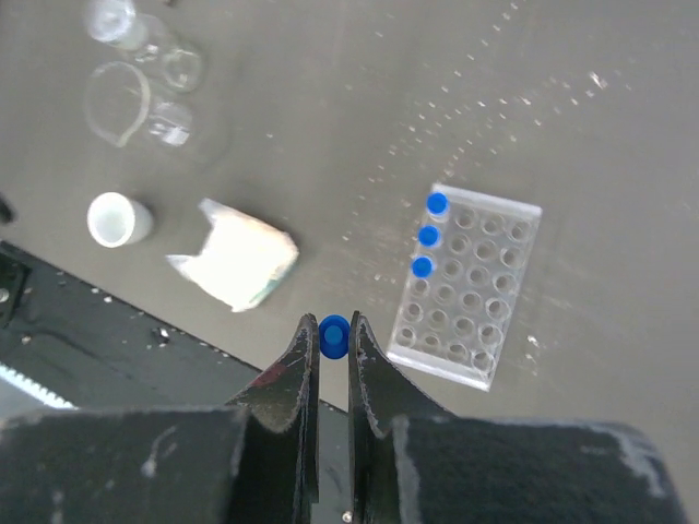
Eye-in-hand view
Of the point at (32, 126) and the point at (392, 349), the camera is closer to the point at (392, 349).
A straight line from the point at (392, 349) to the point at (544, 163) would be 18.5 cm long.
Along the camera's viewing axis, the point at (155, 129) is 39.3 cm out.
Measured from the camera, the point at (544, 163) is 32.0 cm away.
The range from the camera to the point at (419, 62) is 33.9 cm.
Seen from the camera, the point at (590, 388) lies at a depth of 31.5 cm.
